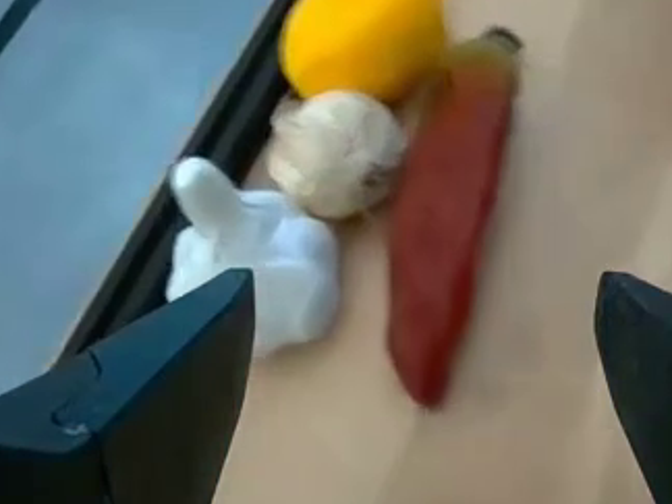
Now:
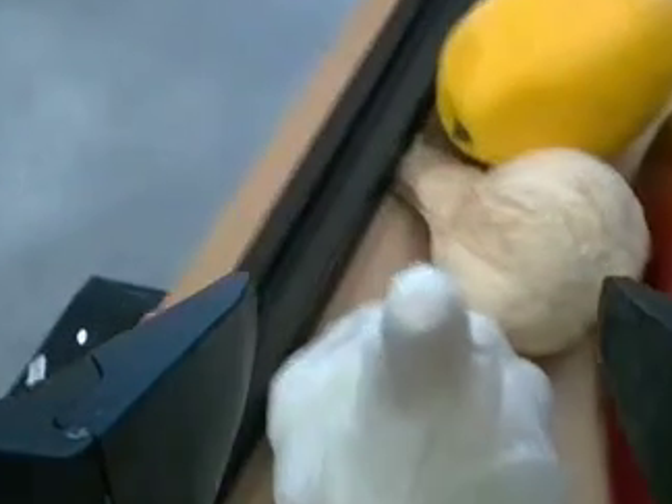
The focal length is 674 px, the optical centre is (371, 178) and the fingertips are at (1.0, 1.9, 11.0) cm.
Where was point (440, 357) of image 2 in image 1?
[206, 204]
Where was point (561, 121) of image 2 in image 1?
[342, 72]
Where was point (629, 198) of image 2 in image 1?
[375, 115]
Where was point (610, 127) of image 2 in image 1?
[378, 71]
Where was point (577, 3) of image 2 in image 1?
out of view
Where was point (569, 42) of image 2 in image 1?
[342, 21]
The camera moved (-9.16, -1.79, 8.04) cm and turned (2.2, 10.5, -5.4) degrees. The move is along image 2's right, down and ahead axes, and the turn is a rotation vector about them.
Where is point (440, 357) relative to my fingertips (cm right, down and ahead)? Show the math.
Same point in image 1: (206, 204)
Lens distortion: small
Without the rotation = (206, 204) rotated by (-2.2, -10.5, 5.4) degrees = (64, 210)
Shift in x = 64 - 440 = -376 px
Pixels from centre = 64 - 371 = -307 px
Depth = (focal length * move right - pixels from centre * move ahead) / shift = (674 * (-9.16) - (-307) * 8.04) / (-376) = (-6173.84 - (-2468.28)) / (-376) = -3705.56 / (-376) = 9.9 cm
Right of the camera = (x - centre x) * depth / focal length = (440 - 371) * 9.9 / 674 = 1.0 cm
Down from the camera = (y - centre y) * depth / focal length = (357 - 178) * 9.9 / 674 = 2.6 cm
Offset = (right, down, depth) - fingertips = (1.0, 2.6, 9.9) - (1.0, 1.9, 11.0) = (0.0, 0.7, -1.1) cm
Between the fingers? yes
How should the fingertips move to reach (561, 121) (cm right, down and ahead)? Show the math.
Same point in image 1: (342, 72)
Lens distortion: small
Without the rotation = (342, 72) rotated by (-2.2, -10.5, 5.4) degrees = (226, 88)
Shift in x = 226 - 561 = -335 px
Pixels from centre = 226 - 371 = -145 px
Depth = (focal length * move right - pixels from centre * move ahead) / shift = (674 * (-9.16) - (-145) * 8.04) / (-335) = (-6173.84 - (-1165.8)) / (-335) = -5008.04 / (-335) = 14.9 cm
Right of the camera = (x - centre x) * depth / focal length = (561 - 371) * 14.9 / 674 = 4.2 cm
Down from the camera = (y - centre y) * depth / focal length = (121 - 178) * 14.9 / 674 = -1.3 cm
Offset = (right, down, depth) - fingertips = (4.2, -1.3, 14.9) - (1.0, 1.9, 11.0) = (3.2, -3.2, 3.9) cm
Between the fingers? no
